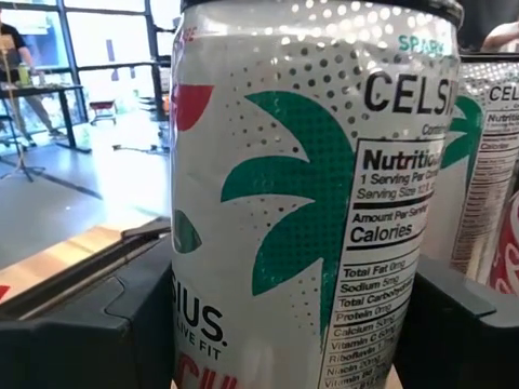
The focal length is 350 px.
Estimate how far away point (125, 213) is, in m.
2.609
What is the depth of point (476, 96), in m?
0.143
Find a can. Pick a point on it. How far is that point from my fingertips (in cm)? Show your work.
Where the fingertips would meet: at (287, 250), depth ≈ 10.9 cm
Can: at (314, 85), depth ≈ 5.2 cm
Forward = object depth - fingertip depth = 5.2 - 10.9 = -5.7 cm
Right of the fingertips ≈ -0.2 cm
Down from the fingertips ≈ -3.4 cm
Distance = √(forward² + right² + down²) = √((-5.7)² + (-0.2)² + (-3.4)²) = 6.6 cm
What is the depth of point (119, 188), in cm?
307.1
